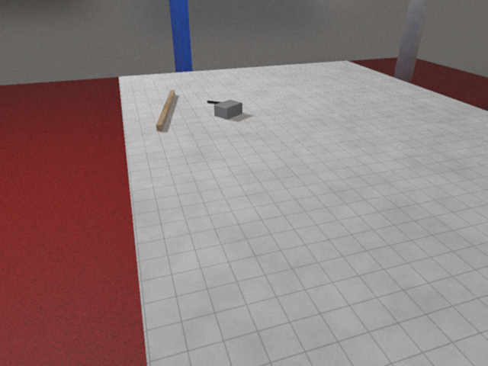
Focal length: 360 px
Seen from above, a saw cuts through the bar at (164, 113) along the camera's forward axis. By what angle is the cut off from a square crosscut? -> 86 degrees
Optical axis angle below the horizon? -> 30 degrees
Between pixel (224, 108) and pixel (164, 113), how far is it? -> 0.12 m
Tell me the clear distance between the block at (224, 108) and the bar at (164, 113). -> 0.10 m
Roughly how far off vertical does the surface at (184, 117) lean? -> 90 degrees
